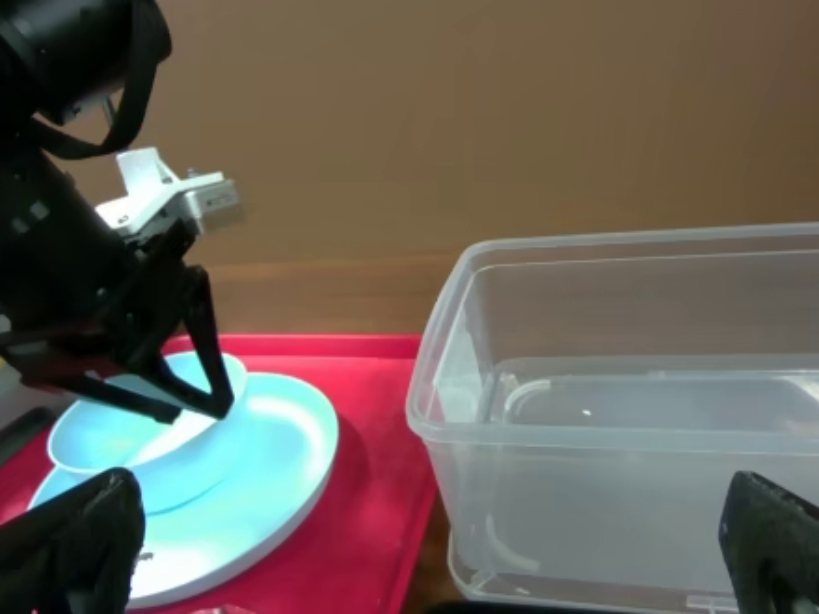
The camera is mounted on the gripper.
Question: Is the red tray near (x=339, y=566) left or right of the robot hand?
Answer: left

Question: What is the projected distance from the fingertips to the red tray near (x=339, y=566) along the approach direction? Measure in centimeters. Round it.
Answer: 14

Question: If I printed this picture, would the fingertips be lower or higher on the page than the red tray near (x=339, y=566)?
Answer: higher

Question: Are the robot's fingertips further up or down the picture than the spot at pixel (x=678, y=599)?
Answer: up

